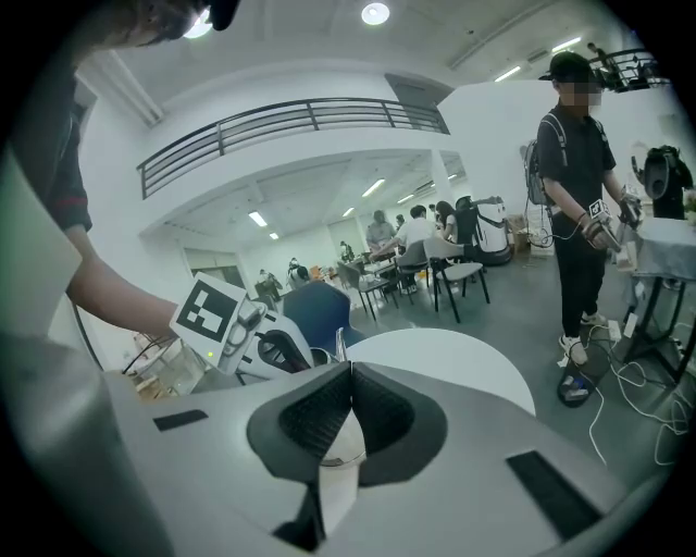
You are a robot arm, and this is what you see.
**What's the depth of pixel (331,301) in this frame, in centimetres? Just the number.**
112.9

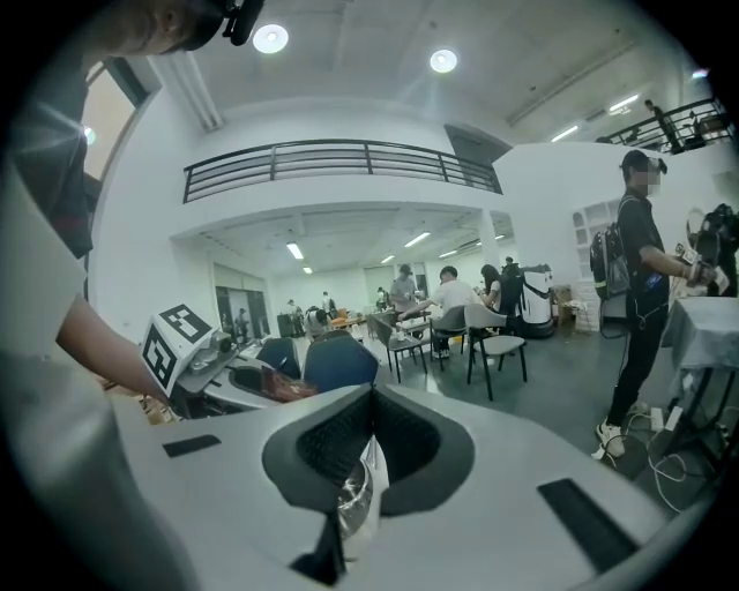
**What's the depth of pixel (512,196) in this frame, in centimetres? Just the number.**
306.6

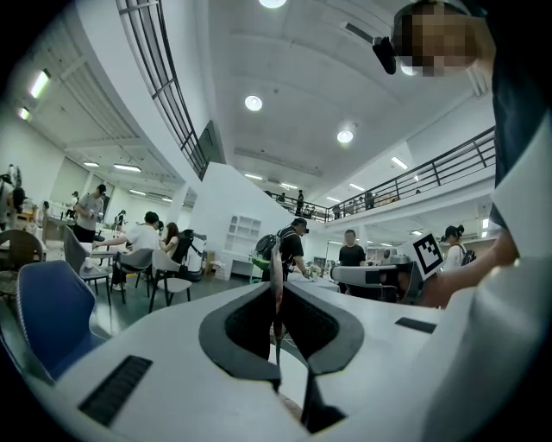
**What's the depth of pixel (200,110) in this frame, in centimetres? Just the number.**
303.6

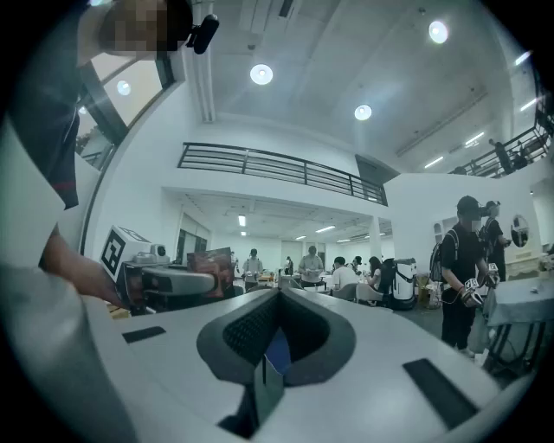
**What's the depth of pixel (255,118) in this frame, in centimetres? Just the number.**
343.4

